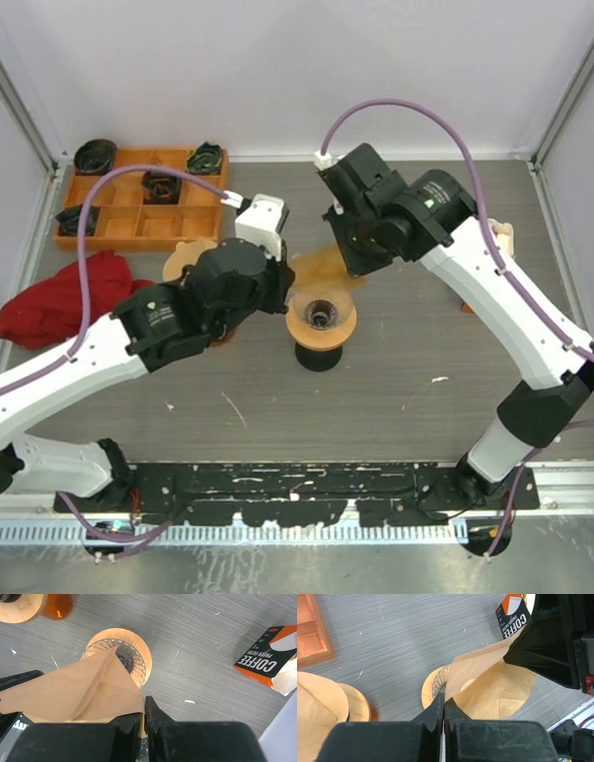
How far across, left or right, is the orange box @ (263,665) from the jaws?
260 millimeters to the right
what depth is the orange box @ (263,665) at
330 millimeters
